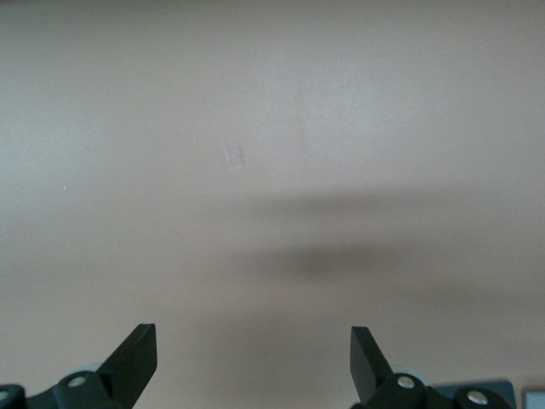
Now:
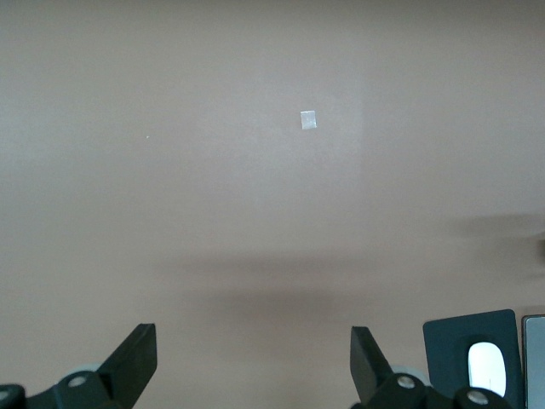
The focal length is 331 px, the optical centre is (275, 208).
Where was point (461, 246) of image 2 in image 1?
[438, 304]
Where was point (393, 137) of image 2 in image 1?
[342, 174]
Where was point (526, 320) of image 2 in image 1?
[527, 394]
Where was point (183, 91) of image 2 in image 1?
[95, 136]
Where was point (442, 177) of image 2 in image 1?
[408, 220]
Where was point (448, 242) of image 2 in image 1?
[420, 299]
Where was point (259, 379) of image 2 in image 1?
out of view
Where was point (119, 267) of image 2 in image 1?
[61, 323]
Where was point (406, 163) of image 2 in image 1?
[360, 204]
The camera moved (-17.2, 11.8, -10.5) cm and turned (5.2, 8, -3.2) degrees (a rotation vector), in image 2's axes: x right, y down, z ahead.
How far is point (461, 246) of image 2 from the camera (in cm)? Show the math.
In image 1: (438, 304)
Lens distortion: small
Without the rotation = (438, 304) rotated by (-5.2, -8, 3.2) degrees = (382, 339)
Parallax in y = 339 - 246 = 93 px
Pixels from centre = 339 - 208 = 131 px
Depth = (focal length * move down - pixels from centre * move ahead) / parallax = (331 * 11.8 - 131 * (-10.5)) / 93 = (3905.8 - (-1375.5)) / 93 = 5281.3 / 93 = 56.8 cm
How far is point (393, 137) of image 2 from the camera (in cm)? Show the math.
In image 1: (342, 174)
Lens distortion: small
Without the rotation = (342, 174) rotated by (-5.2, -8, 3.2) degrees = (296, 207)
Parallax in x = 296 - 393 = -97 px
Pixels from centre = 296 - 275 = 21 px
Depth = (focal length * move right - pixels from centre * move ahead) / parallax = (331 * (-17.2) - 21 * (-10.5)) / (-97) = (-5693.2 - (-220.5)) / (-97) = -5472.7 / (-97) = 56.4 cm
